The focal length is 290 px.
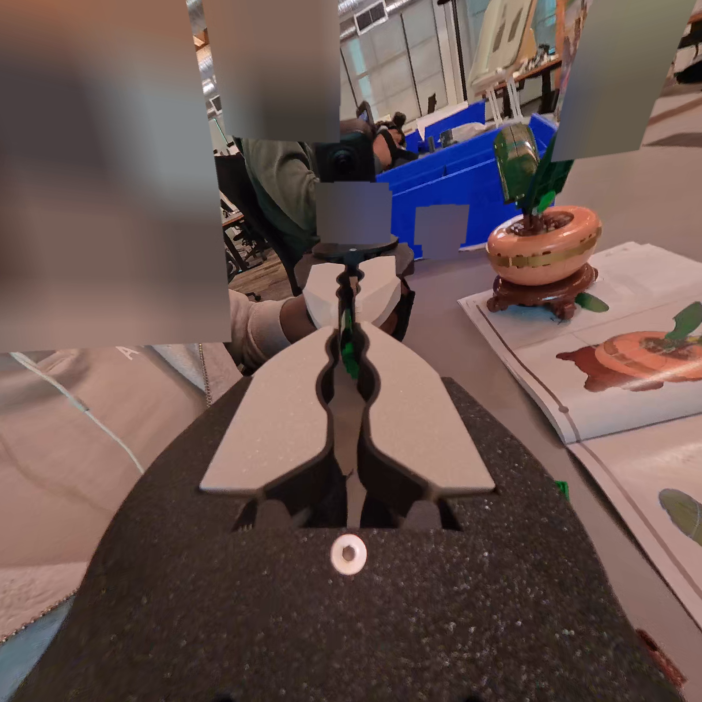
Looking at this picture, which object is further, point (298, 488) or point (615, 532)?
point (615, 532)

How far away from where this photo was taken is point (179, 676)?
0.124 ft

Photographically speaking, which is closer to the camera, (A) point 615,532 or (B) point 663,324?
(A) point 615,532

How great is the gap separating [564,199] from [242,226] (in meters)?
4.523

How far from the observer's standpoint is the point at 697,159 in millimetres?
385

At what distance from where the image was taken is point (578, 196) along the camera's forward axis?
17.02 inches

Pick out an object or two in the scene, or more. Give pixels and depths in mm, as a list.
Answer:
- brown stand [547,293]: 250 mm
- open instruction booklet [627,436]: 164 mm

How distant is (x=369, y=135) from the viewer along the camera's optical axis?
20.9 centimetres

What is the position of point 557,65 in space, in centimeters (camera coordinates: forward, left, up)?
(285.2, -200.2, 276.0)

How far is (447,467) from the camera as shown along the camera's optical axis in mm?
68

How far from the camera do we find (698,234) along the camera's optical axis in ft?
0.898

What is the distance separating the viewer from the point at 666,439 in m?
0.156

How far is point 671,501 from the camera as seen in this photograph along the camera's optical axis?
0.137 metres

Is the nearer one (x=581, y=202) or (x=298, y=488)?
(x=298, y=488)

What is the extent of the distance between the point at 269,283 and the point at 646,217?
3239mm

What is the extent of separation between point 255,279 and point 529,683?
3.876 metres

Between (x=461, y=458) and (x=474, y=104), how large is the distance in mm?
1756

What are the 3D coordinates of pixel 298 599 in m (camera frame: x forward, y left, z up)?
(0.044, 0.008, -0.037)
